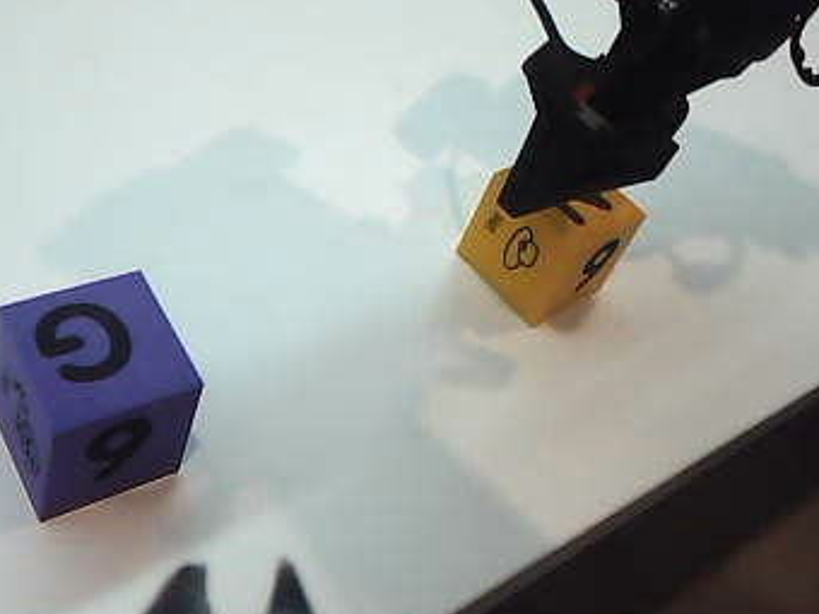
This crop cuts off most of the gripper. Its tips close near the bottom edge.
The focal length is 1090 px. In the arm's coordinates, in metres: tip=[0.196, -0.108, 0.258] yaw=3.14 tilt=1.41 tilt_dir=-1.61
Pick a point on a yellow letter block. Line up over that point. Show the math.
Yellow letter block: at (548, 258)
Spot straight below the gripper: below the picture
Offset right in the picture ≈ 0.137 m
Offset up in the picture ≈ 0.284 m
Picture right, in the arm's axes = (cos(yaw), sin(yaw)) = (cos(3.14), sin(3.14)) = (-1.000, 0.002)
Picture up, in the arm's axes = (-sin(yaw), cos(yaw)) = (-0.002, -1.000)
Move = offset right * picture right + offset up * picture up = 0.137 * (-1.000, 0.002) + 0.284 * (-0.002, -1.000) = (-0.138, -0.284) m
Goal = tip + move = (0.196, -0.108) + (-0.138, -0.284) = (0.058, -0.392) m
Length of the move = sqrt((-0.138)^2 + (-0.284)^2) = 0.316 m
Lined up before moving (within 0.02 m)? 0.316 >= 0.02, so no
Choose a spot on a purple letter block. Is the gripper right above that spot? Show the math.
Purple letter block: at (92, 384)
Spot straight below the gripper: below the picture
Offset right in the picture ≈ -0.031 m
Offset up in the picture ≈ 0.169 m
Picture right, in the arm's axes = (cos(yaw), sin(yaw)) = (cos(3.14), sin(3.14)) = (-1.000, 0.002)
Picture up, in the arm's axes = (-sin(yaw), cos(yaw)) = (-0.002, -1.000)
Move = offset right * picture right + offset up * picture up = -0.031 * (-1.000, 0.002) + 0.169 * (-0.002, -1.000) = (0.031, -0.169) m
Goal = tip + move = (0.196, -0.108) + (0.031, -0.169) = (0.227, -0.277) m
Length of the move = sqrt(0.031^2 + (-0.169)^2) = 0.172 m
Lined up (within 0.02 m)? 0.172 >= 0.02, so no
